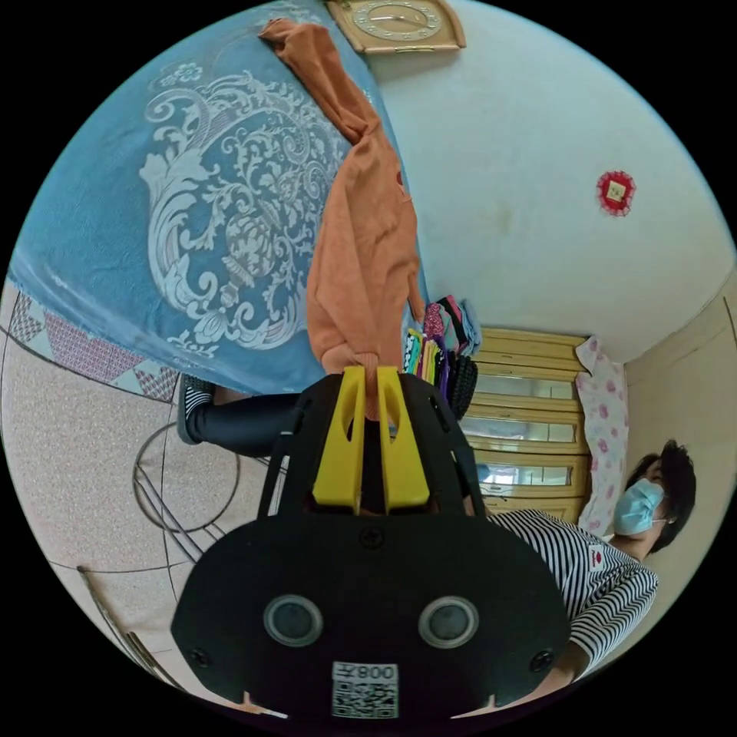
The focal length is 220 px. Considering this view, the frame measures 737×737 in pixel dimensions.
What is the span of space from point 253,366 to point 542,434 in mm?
2332

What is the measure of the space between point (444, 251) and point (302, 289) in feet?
4.36

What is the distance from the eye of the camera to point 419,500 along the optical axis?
0.06 m

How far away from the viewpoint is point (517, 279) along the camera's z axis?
1325 mm

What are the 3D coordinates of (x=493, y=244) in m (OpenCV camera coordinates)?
(0.781, -0.851, 1.111)

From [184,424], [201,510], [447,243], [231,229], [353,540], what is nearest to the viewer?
[353,540]

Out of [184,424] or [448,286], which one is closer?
[184,424]

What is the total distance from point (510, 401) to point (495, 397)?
6.43 inches

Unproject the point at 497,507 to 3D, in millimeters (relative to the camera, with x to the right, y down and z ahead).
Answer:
(1178, 1230, 1592)

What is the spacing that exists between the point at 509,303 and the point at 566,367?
957 mm

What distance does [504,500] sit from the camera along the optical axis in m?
1.60

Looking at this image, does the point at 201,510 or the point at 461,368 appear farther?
the point at 461,368

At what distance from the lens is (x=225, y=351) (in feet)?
0.73

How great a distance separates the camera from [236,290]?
0.20 meters

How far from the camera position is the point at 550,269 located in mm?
1119

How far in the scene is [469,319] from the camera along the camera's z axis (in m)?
1.65

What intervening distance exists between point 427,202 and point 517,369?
167.7 cm

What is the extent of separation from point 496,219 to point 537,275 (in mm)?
605

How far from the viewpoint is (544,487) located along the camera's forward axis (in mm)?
1490

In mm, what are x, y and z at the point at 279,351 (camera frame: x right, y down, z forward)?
(-129, -35, 283)

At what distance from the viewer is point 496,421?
1833 millimetres

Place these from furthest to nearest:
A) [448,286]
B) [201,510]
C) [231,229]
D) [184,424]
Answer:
1. [448,286]
2. [201,510]
3. [184,424]
4. [231,229]
